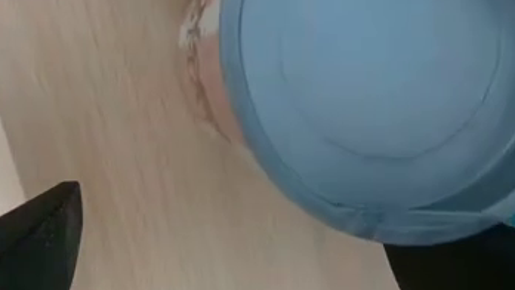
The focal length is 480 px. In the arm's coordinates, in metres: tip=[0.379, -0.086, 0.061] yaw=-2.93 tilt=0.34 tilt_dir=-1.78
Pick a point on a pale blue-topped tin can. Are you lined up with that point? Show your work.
Pale blue-topped tin can: pixel (410, 42)
Where the gripper would land: (195, 158)
Gap right in the picture ≈ 0.023 m
Gap up in the picture ≈ 0.033 m
Picture right, in the arm's axes = (cos(yaw), sin(yaw)) = (cos(-2.93), sin(-2.93)) = (-0.978, -0.210)
Picture up, in the arm's axes = (-sin(yaw), cos(yaw)) = (0.210, -0.978)
Move = gap right × picture right + gap up × picture up = 0.023 × (-0.978, -0.210) + 0.033 × (0.210, -0.978) = (-0.016, -0.037) m
Goal = tip + move = (0.379, -0.086) + (-0.016, -0.037) = (0.363, -0.123) m
Length of the move = √((-0.016)² + (-0.037)²) = 0.040 m
Lined up (within 0.02 m)? 0.040 ≥ 0.02, so no
